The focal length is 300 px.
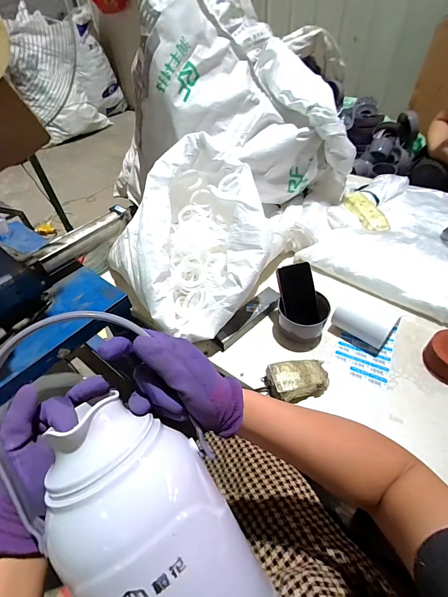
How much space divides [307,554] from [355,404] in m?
0.264

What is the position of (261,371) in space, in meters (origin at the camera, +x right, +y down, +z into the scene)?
(0.078, 0.154, 0.632)

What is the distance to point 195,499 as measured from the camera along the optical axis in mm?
295

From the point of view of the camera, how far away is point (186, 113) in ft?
2.436

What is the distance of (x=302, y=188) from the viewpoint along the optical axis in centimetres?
87.4

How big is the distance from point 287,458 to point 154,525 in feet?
0.506

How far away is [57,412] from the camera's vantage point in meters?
0.296

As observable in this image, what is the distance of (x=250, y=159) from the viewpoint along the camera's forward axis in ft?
2.576

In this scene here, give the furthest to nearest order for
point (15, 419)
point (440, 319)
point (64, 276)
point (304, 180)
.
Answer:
point (304, 180) > point (64, 276) > point (440, 319) > point (15, 419)

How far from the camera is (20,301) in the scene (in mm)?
649

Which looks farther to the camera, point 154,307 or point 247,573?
point 154,307

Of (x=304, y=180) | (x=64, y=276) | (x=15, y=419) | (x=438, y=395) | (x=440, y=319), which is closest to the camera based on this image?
(x=15, y=419)

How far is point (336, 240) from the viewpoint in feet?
2.834

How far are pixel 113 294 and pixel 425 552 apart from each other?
68.1cm

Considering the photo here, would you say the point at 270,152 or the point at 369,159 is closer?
the point at 270,152

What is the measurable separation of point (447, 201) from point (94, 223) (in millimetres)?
1056

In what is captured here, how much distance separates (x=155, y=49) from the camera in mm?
686

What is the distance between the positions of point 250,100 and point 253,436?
2.684 feet

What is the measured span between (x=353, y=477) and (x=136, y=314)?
1.921 feet

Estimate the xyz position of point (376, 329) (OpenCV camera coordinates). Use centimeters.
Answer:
(31.8, 6.5, 62.7)

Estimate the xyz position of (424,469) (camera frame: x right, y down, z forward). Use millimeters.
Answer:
(226, 193, 339)

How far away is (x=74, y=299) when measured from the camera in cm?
71.6
